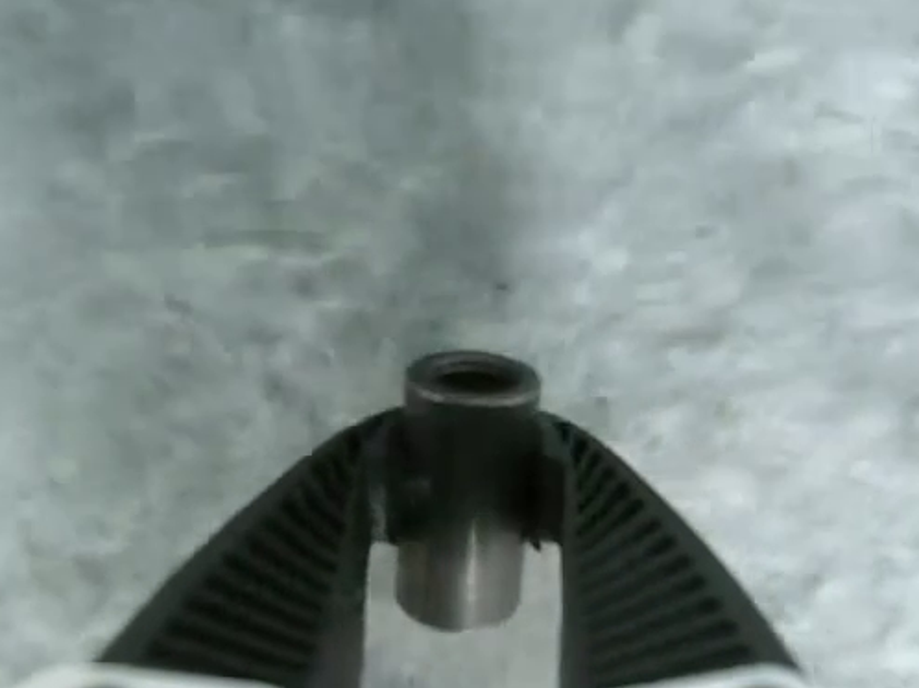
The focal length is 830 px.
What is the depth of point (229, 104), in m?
0.14
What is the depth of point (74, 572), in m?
0.15
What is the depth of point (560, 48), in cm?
13.1
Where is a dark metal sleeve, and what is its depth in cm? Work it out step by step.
Location: (467, 482)
Endpoints: (461, 630), (472, 352)
Size in pixels = √((472 − 461)² + (630 − 352)²) = 278 px
Real size ≈ 3.8 cm
Depth = focal length × real size / size in pixels = 830 × 3.8 / 278 = 11.3 cm
